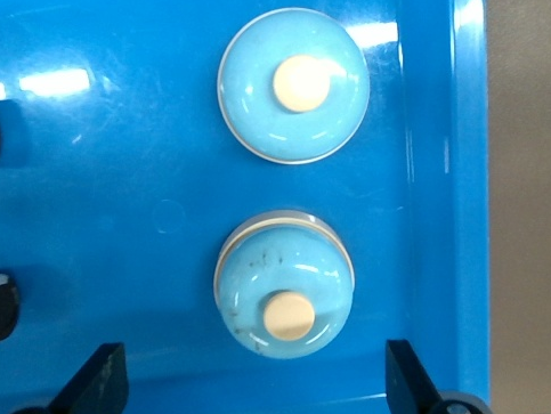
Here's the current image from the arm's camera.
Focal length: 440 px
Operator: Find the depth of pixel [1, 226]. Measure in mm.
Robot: Approximately 206 millimeters
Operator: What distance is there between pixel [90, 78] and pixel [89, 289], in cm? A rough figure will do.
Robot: Approximately 10 centimeters
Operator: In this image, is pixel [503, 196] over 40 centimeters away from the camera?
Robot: No
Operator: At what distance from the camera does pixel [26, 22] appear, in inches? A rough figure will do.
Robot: Approximately 7 inches
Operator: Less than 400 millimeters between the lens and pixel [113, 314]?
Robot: Yes
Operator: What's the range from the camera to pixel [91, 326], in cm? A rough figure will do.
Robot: Approximately 22 centimeters
